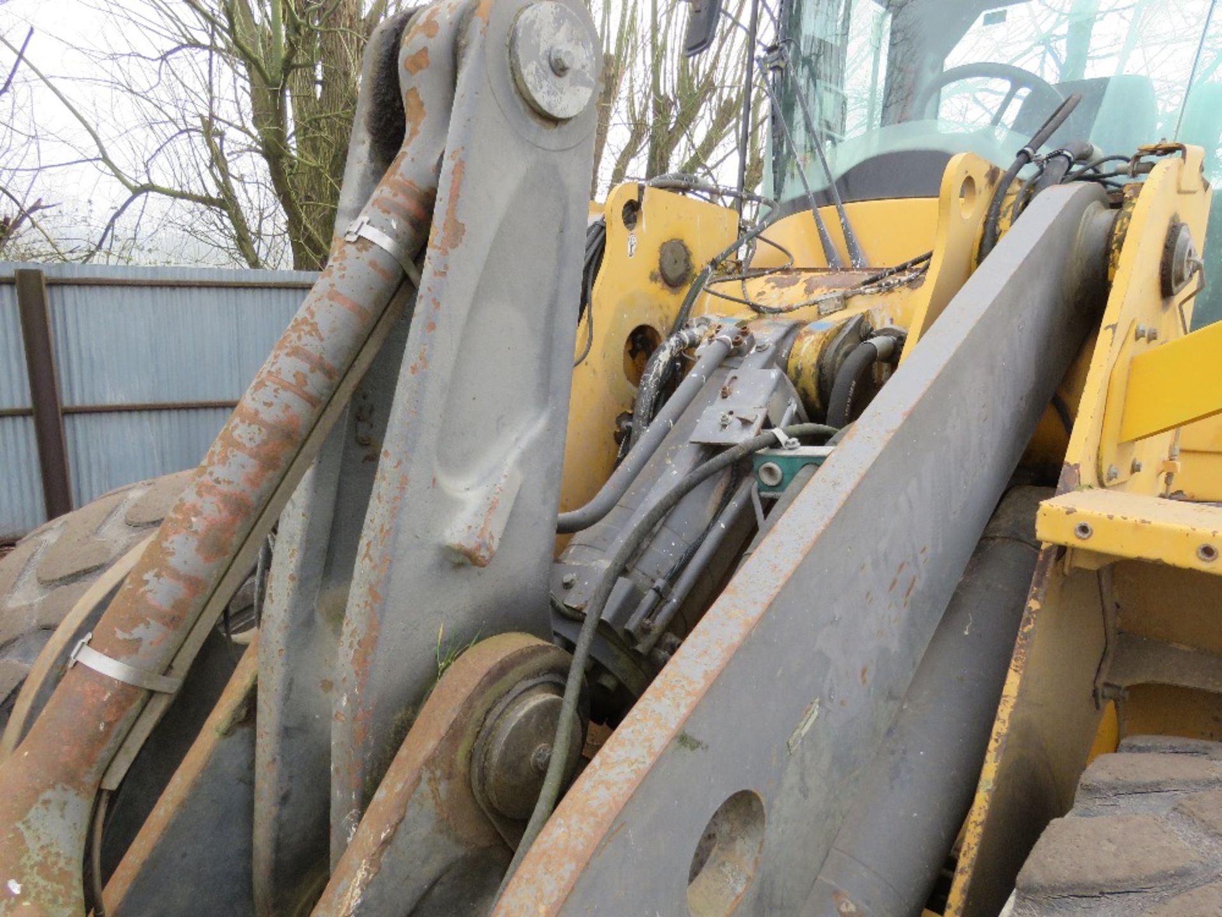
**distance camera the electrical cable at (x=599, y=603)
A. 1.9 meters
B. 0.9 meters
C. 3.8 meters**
A.

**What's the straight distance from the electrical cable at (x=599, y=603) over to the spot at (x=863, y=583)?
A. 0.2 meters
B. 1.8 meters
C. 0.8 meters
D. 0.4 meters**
D.

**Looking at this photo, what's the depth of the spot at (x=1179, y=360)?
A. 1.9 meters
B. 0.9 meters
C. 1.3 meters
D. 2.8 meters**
A.

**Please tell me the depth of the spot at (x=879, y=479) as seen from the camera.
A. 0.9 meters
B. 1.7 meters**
B.

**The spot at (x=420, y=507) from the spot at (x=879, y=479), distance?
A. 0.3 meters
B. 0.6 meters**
B.

